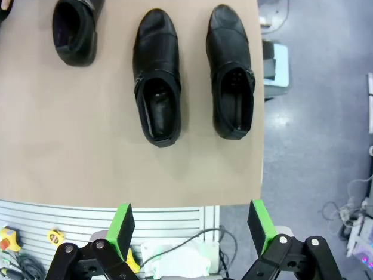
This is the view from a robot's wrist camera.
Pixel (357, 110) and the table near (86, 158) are 1.917 m apart.
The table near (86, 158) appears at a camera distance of 0.444 m.
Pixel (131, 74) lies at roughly 0.423 m from the camera.
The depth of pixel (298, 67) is 1.345 m.
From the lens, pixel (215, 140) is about 0.451 m away.
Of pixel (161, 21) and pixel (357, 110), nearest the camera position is pixel (161, 21).
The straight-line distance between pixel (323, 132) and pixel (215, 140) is 1.361 m.
